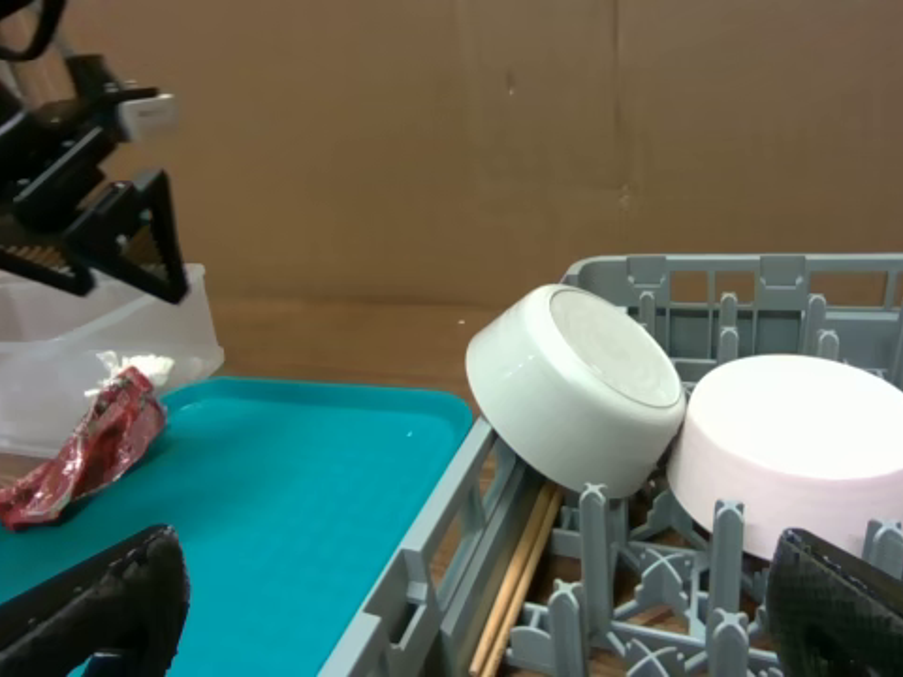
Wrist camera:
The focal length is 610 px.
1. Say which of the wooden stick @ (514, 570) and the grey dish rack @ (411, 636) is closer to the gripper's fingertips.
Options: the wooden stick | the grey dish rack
the grey dish rack
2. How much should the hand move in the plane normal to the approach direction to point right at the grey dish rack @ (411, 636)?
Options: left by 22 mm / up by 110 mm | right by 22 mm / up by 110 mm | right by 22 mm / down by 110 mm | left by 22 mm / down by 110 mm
left by 22 mm / down by 110 mm
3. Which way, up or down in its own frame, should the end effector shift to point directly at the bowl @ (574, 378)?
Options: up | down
down
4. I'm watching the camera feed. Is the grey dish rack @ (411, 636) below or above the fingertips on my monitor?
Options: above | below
below
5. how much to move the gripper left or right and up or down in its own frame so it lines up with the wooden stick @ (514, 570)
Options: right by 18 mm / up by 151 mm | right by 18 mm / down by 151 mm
right by 18 mm / down by 151 mm
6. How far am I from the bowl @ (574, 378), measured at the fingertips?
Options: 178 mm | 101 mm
178 mm
